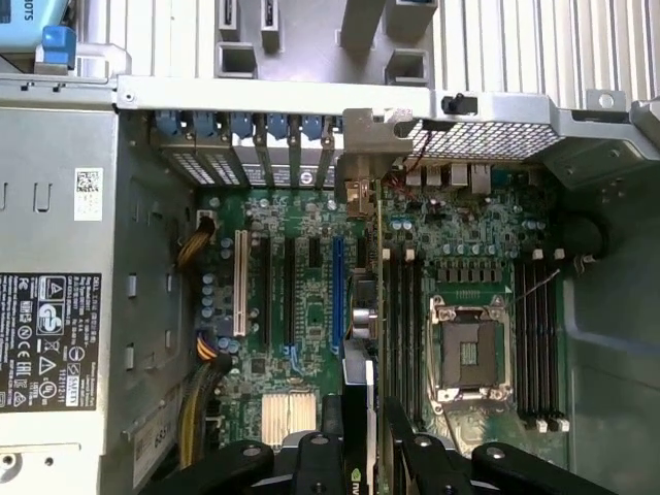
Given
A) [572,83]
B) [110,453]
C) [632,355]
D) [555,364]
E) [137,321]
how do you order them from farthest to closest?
[572,83], [555,364], [632,355], [137,321], [110,453]

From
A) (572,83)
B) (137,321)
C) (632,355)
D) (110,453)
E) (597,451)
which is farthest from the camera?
(572,83)

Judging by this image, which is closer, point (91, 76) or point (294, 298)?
point (91, 76)

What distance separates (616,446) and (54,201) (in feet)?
1.324

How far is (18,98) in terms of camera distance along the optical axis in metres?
0.190

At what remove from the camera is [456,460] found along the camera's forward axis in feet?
0.306

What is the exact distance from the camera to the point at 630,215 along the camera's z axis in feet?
0.960

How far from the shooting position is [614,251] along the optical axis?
31.1 cm

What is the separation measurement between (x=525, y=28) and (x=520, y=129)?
255mm

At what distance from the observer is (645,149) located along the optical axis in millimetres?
237

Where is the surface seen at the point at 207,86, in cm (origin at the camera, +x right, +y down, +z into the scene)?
(-6.0, -8.2, 19.8)

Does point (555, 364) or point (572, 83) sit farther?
point (572, 83)

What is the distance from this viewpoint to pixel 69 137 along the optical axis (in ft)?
0.636

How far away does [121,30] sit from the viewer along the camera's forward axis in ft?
1.218

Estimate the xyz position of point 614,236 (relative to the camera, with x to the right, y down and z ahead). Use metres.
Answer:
(0.220, -0.012, 0.310)

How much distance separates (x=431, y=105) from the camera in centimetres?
20.9

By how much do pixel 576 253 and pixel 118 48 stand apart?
37.3 centimetres

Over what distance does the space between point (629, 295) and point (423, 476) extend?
11.59 inches

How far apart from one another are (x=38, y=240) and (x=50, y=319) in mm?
37

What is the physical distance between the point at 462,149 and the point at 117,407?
27.9cm

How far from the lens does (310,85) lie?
0.204 meters

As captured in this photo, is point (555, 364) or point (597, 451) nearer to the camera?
point (597, 451)

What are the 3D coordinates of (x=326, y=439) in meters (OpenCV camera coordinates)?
(-0.001, 0.046, 0.099)
